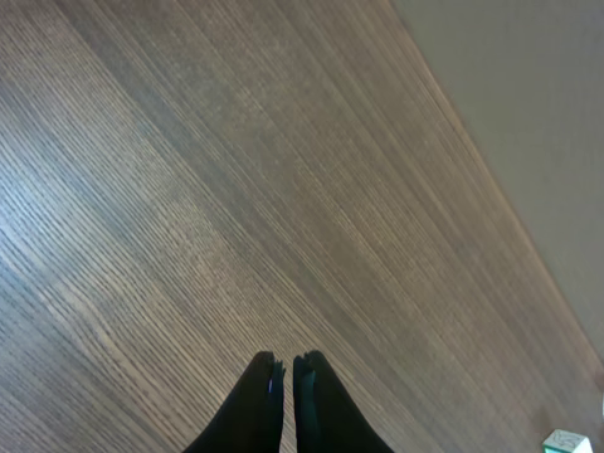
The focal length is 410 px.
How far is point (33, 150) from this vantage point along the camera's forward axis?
21.4 cm

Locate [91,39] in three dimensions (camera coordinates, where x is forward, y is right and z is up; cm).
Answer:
(24.1, -12.7, 11.2)

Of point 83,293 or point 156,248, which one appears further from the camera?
point 156,248

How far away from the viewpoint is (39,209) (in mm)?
211

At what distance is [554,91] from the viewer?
350mm

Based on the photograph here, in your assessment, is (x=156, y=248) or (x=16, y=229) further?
(x=156, y=248)

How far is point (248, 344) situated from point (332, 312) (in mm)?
69

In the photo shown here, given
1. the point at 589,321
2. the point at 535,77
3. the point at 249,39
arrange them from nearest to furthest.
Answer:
the point at 249,39, the point at 535,77, the point at 589,321

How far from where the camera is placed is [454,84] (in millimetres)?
403

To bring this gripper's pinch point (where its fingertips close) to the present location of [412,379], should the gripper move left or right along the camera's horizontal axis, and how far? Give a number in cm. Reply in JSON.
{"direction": "right", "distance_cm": 9.0}

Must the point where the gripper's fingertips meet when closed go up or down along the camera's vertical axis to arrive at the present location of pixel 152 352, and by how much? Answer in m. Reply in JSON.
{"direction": "down", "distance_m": 0.038}

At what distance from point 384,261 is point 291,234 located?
0.088 m

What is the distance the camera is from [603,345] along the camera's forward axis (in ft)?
1.554

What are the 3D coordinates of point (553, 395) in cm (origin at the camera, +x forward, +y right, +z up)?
(42.1, 25.9, -17.5)

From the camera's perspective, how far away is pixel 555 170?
390mm

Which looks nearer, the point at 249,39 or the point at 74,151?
the point at 74,151

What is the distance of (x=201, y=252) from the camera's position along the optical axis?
9.99 inches

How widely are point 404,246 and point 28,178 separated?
0.271m

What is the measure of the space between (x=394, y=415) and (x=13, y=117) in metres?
0.317

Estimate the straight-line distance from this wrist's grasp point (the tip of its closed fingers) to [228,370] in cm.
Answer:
16.9

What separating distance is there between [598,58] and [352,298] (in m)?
0.265

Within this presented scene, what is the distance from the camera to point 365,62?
0.363 meters

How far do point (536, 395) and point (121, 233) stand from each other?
415 millimetres

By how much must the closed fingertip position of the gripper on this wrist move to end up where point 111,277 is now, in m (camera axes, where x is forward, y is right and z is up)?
(0.129, -0.103, 0.006)

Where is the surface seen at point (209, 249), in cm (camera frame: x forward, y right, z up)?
(25.6, -5.8, -1.5)

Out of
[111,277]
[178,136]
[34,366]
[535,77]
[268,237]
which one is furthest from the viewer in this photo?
[535,77]

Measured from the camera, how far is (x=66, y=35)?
0.234 m
